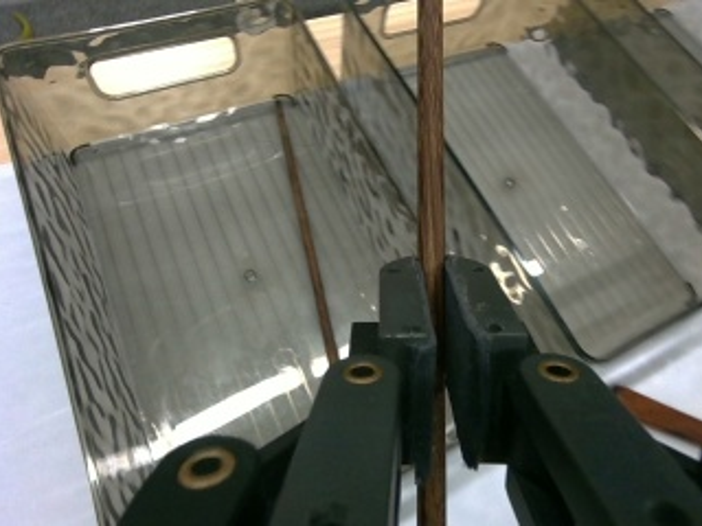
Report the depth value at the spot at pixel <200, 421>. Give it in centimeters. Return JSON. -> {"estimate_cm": 24.4}
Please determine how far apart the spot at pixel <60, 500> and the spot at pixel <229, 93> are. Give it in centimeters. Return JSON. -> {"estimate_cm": 24.9}
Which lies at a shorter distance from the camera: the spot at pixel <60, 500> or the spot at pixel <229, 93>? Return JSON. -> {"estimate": "spot at pixel <60, 500>"}
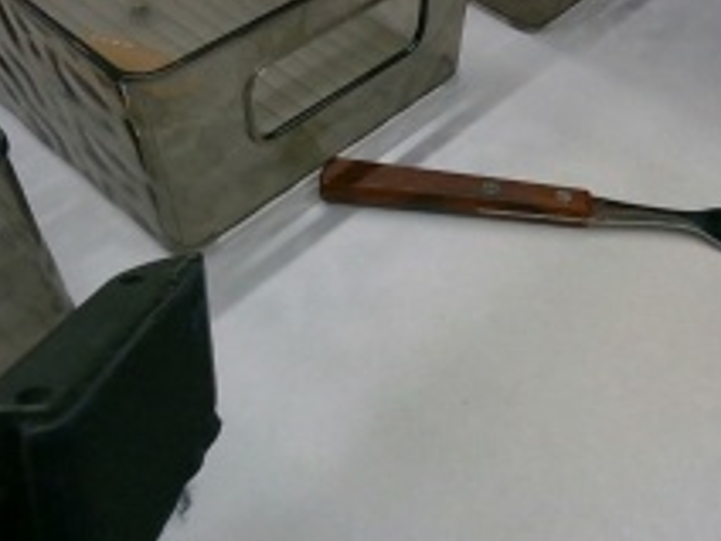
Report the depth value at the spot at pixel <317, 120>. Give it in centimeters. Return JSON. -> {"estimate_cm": 26.1}
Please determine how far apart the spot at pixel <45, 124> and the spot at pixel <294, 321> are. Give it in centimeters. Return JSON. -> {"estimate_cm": 11.8}
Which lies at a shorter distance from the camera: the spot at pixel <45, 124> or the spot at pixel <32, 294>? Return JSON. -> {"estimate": "spot at pixel <32, 294>"}
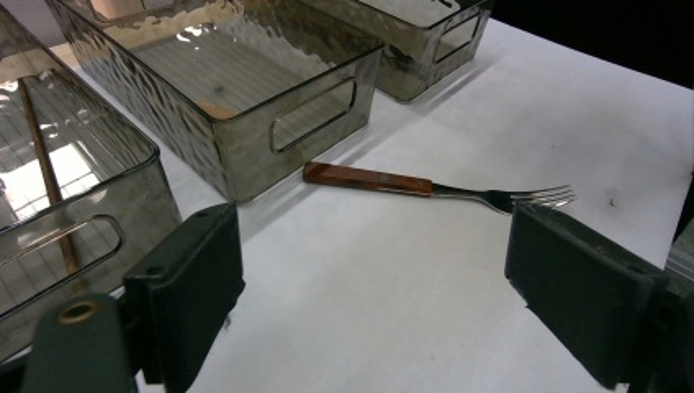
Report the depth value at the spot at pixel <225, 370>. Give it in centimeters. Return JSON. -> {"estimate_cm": 18.3}
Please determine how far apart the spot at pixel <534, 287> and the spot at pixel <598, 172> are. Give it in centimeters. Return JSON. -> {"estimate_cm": 29.5}
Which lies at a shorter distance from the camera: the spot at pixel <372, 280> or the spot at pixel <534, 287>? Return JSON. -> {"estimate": "spot at pixel <534, 287>"}
